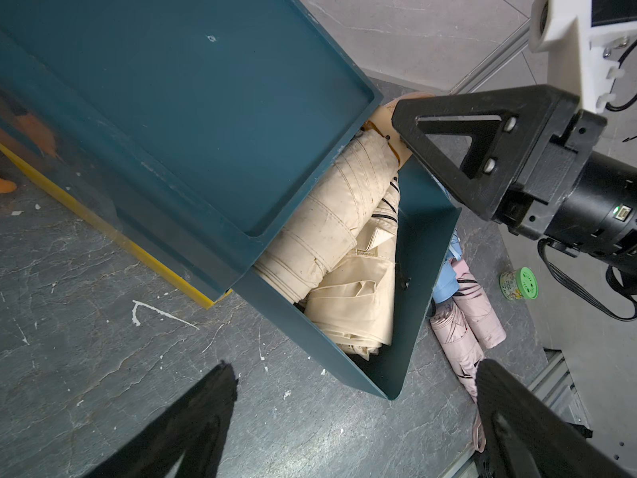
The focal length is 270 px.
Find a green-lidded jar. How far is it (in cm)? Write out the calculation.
Position in the image: (517, 281)
Edges: (501, 289), (536, 281)
Span in pixels = √((536 − 501)² + (289 − 281)²) = 36 px
True span ≈ 8.0 cm
Distance from the camera = focal length × true span ÷ span in pixels = 270 × 8.0 ÷ 36 = 60.0 cm
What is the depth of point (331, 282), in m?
0.20
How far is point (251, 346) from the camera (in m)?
0.32
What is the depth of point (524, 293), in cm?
60.3
